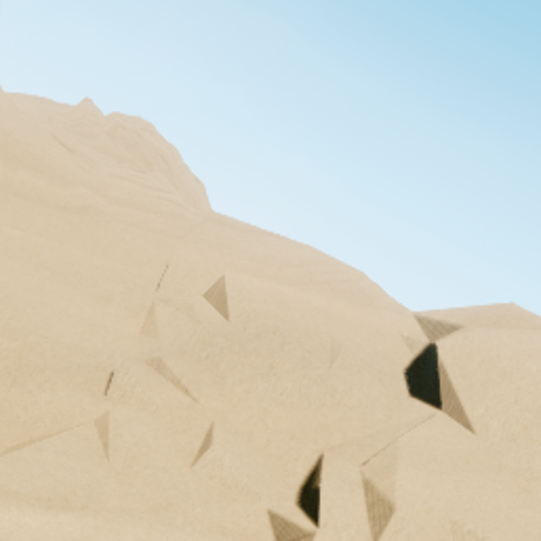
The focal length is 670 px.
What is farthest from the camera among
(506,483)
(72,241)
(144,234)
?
(144,234)

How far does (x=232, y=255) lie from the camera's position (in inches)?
207

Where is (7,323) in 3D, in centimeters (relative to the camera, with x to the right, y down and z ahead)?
(-153, 32, 386)

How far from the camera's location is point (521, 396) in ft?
11.4

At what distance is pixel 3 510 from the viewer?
7.92 feet

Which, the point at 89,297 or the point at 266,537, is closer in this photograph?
the point at 266,537

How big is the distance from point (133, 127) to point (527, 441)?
69617 mm

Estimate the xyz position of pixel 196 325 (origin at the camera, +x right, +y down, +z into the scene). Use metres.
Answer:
(-0.45, 0.35, 4.03)

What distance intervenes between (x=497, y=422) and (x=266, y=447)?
1202 millimetres

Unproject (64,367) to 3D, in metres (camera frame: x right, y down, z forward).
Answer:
(-1.16, 0.56, 3.71)

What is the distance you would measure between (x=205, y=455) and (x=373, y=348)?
1.56m

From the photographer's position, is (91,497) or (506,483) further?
(506,483)

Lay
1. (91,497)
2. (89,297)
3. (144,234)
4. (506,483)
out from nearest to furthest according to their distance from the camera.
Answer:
(91,497) → (506,483) → (89,297) → (144,234)

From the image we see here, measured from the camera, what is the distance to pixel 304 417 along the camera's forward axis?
3.64m

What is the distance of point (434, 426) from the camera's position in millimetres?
3410

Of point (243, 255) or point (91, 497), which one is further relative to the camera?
point (243, 255)

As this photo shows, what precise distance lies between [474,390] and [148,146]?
6847 centimetres

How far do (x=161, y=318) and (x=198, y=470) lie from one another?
4.64 feet

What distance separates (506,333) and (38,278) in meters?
2.93

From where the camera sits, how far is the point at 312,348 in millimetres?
3982

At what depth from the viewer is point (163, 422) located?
342 centimetres

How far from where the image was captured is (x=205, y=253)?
514cm

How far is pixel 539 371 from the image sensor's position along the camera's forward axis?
3536mm
